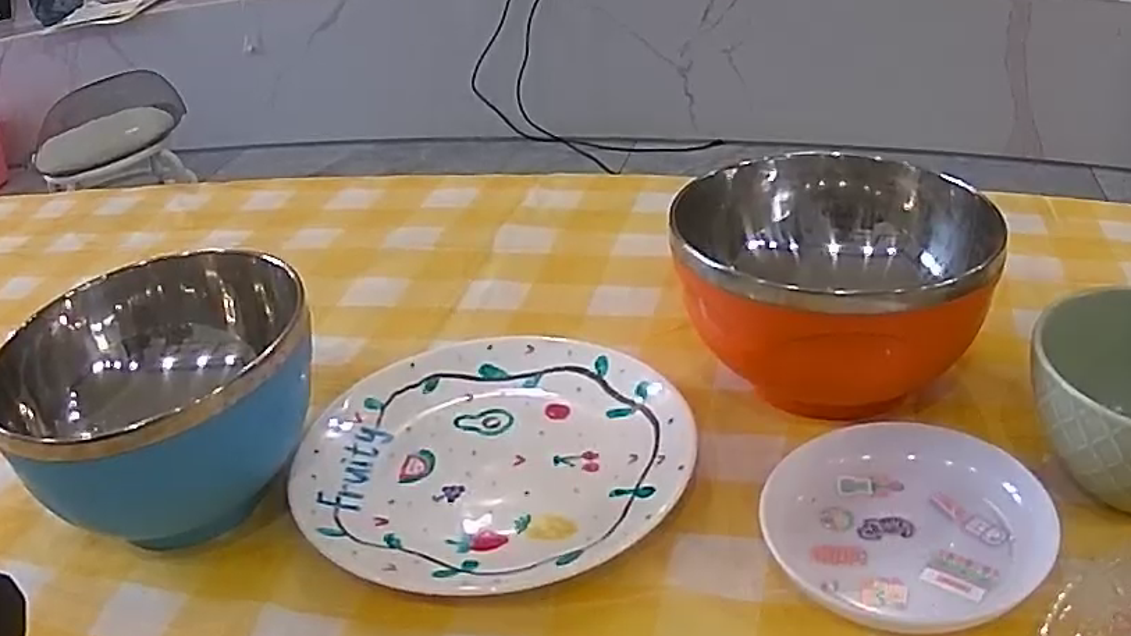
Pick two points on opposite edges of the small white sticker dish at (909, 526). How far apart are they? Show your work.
True size ≈ 10.0 cm
Edges: (760, 497), (1058, 559)
Size in the image = √((1058 - 760)² + (559 - 497)²) = 304 px
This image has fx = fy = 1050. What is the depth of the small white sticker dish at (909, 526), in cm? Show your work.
Distance from the camera = focal length · true size / size in the image = 1050 · 10.0 / 304 = 34.5 cm
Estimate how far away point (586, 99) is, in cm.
173.4
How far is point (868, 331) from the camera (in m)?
0.345
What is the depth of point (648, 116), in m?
1.741
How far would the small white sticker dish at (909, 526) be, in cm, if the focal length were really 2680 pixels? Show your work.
Distance from the camera = focal length · true size / size in the image = 2680 · 10.0 / 304 = 88.2 cm
